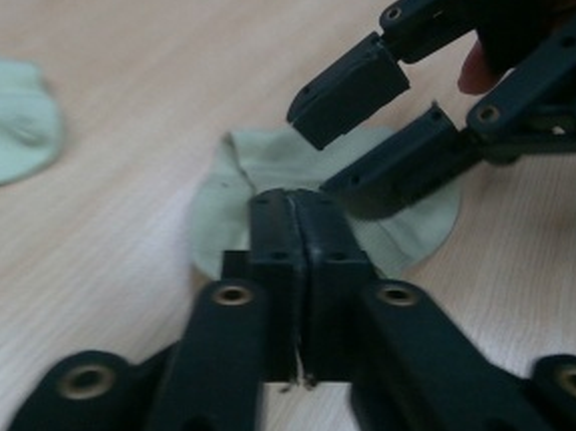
Pixel column 514, row 219 — depth?
Options: 97 millimetres | 463 millimetres | 212 millimetres
Answer: 212 millimetres
80 millimetres — is pixel column 57, row 201 closer than that to the camera?
Options: Yes | No
Answer: No
At what distance from the camera does pixel column 209, row 57 appear?
Options: 250 millimetres | 84 millimetres | 144 millimetres | 431 millimetres
Answer: 250 millimetres
am i right that pixel column 342, row 265 is further from camera than pixel column 570, row 161
Options: Yes | No
Answer: No
Along the viewing direction, how far away is pixel column 310, row 125?
Options: 652 millimetres | 318 millimetres | 155 millimetres
Answer: 155 millimetres
please estimate depth for pixel column 219, row 327
Options: 61 millimetres | 42 millimetres | 29 millimetres
Answer: 61 millimetres
